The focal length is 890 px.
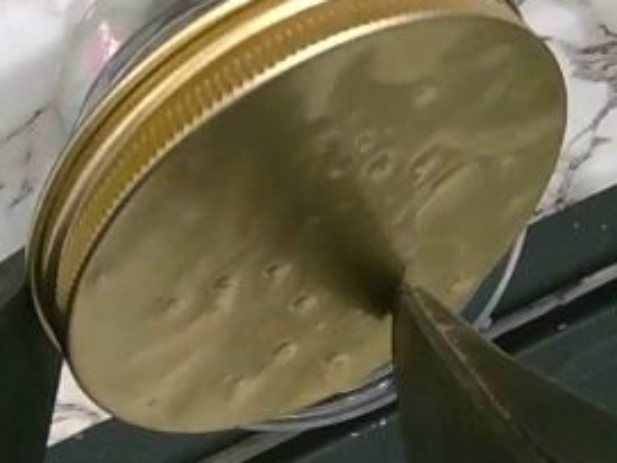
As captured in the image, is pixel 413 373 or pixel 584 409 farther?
pixel 413 373

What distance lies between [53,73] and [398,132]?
0.093 metres

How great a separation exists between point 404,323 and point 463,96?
0.036 metres

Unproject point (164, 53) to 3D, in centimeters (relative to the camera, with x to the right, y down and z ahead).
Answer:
(-2.0, -2.5, 12.3)

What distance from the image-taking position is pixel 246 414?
156 millimetres

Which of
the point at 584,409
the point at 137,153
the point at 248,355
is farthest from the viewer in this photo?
the point at 248,355

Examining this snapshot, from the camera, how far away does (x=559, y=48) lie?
22.5 centimetres

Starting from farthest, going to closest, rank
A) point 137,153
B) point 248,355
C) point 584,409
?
1. point 248,355
2. point 137,153
3. point 584,409

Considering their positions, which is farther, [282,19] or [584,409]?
[282,19]

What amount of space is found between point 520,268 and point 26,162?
0.453ft

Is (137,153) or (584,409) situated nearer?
(584,409)

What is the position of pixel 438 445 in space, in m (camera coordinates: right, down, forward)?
(0.017, 0.028, 0.118)

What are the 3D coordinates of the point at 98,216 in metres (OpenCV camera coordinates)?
(-0.028, -0.002, 0.118)

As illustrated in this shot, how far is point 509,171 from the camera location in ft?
0.480

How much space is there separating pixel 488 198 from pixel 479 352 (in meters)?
0.041

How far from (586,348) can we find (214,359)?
0.159m

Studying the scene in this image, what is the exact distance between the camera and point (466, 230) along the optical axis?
151mm

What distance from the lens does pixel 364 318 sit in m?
0.154

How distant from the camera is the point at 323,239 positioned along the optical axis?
0.136 meters

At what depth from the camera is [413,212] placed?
141 mm

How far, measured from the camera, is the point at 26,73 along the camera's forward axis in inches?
7.34

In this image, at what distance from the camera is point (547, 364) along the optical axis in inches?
10.47
